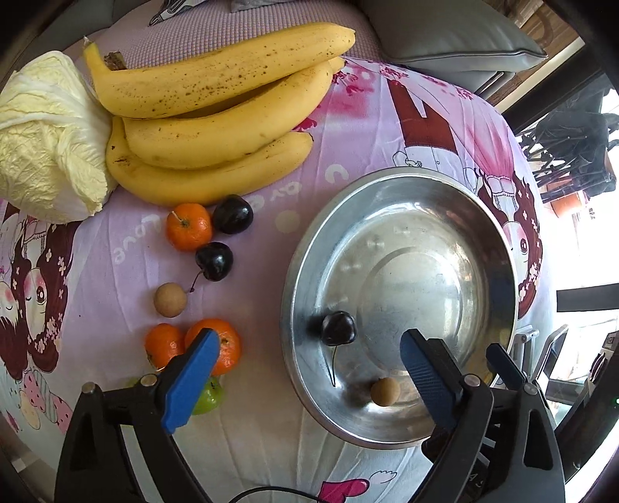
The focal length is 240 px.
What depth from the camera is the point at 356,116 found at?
20.3cm

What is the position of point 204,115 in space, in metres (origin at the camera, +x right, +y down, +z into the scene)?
(-0.070, -0.100, 0.124)

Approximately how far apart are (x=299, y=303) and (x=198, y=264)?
0.08 m

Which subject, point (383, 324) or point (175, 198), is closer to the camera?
point (175, 198)

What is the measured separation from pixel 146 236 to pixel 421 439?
287 mm

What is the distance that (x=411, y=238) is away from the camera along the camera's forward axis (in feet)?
0.64

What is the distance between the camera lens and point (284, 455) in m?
0.16

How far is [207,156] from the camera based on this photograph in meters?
0.13

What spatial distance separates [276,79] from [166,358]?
0.664ft

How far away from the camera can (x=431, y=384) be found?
0.07 meters

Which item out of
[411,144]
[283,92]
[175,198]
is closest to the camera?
[283,92]

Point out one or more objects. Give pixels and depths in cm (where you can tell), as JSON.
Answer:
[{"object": "dark cherry", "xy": [339, 328], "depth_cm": 16.0}, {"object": "pale cabbage", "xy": [47, 146]}, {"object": "green fruit", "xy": [207, 398], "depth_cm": 13.8}, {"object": "steel bowl", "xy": [499, 271], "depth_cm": 18.3}, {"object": "small tan round fruit", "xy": [385, 392], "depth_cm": 16.1}, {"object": "printed pink cloth", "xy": [271, 239], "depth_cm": 17.7}]

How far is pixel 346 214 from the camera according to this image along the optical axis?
0.544 ft

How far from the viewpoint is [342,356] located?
0.17 metres

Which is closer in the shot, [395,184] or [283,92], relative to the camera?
[283,92]

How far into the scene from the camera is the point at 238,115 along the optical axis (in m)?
0.12

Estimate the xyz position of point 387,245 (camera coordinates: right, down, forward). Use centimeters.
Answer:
(6.6, -1.7, 19.0)

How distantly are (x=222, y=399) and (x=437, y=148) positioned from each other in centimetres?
32.3
